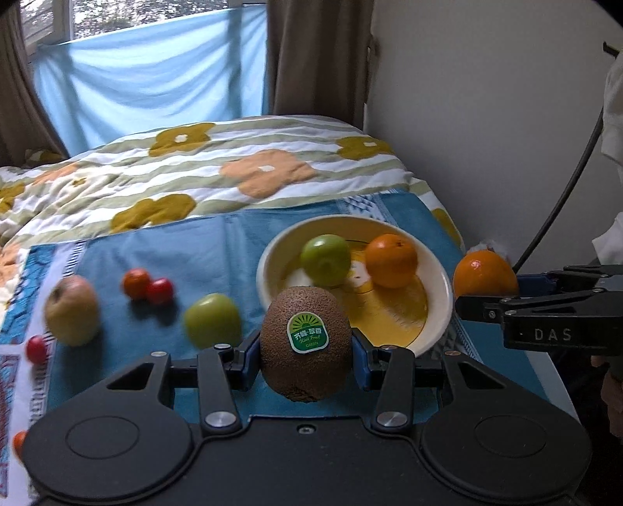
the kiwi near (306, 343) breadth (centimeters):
4.1
